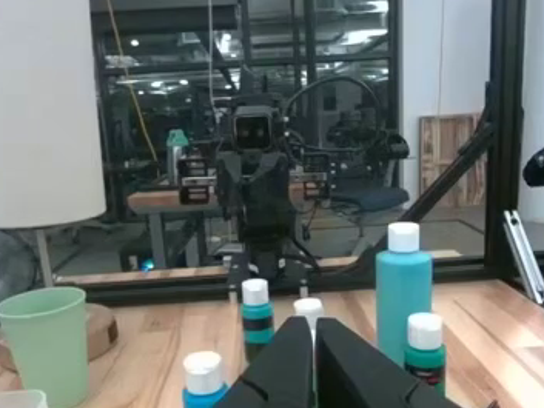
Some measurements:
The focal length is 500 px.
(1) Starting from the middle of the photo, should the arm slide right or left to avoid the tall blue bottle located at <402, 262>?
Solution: left
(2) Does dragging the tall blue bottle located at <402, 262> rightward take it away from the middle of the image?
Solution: yes
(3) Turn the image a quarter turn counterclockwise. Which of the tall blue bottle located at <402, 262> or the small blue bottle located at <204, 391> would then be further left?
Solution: the tall blue bottle
